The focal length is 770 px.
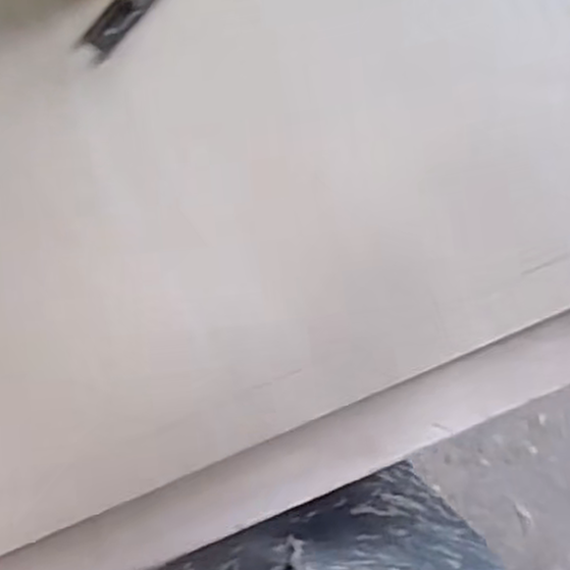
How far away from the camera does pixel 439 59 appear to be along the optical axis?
1.661ft

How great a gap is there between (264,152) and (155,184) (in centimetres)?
6.9

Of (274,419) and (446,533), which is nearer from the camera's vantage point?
(274,419)

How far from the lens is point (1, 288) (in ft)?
1.475

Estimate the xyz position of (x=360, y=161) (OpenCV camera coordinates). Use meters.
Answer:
(0.045, -0.076, 0.483)

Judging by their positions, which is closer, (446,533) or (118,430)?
(118,430)

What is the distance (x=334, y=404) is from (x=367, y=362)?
0.105 ft

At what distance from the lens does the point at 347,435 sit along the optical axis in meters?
0.474

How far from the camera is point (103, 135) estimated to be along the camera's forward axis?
17.86 inches

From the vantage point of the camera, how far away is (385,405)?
1.578 feet

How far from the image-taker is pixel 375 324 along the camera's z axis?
1.563 feet

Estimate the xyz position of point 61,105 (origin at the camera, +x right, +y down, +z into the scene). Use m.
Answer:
(-0.137, -0.110, 0.451)

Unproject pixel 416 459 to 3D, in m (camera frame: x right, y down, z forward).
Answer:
(0.222, 0.303, 1.396)

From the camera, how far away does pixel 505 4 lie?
516mm

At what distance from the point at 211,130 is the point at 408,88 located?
130 millimetres

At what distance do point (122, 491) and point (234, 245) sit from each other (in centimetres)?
16.1

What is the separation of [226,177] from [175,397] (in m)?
0.135

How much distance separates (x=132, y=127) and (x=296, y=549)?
0.288 meters

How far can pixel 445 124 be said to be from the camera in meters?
0.503

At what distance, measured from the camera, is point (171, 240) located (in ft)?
1.492
